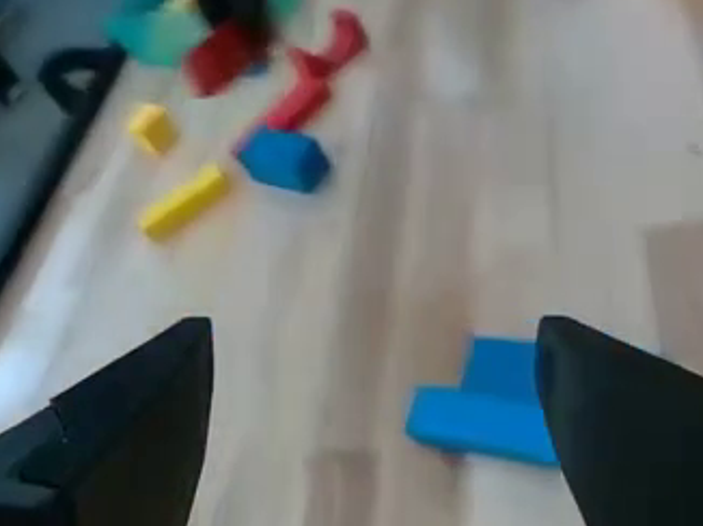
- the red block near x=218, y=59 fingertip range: 276 millimeters
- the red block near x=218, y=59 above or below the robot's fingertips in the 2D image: above
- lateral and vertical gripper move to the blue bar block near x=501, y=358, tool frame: right: 81 millimeters / down: 113 millimeters
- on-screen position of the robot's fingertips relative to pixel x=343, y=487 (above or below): above
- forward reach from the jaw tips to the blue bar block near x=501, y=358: 195 millimeters
